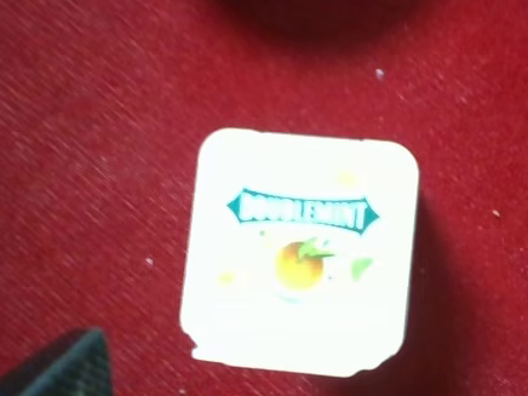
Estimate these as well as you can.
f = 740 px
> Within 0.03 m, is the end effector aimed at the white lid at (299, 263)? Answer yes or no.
yes
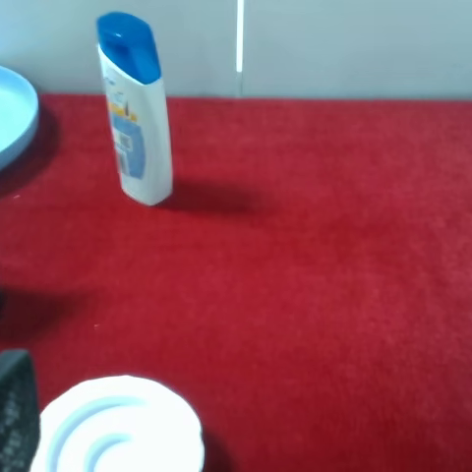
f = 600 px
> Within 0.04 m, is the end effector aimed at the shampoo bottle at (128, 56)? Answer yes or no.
no
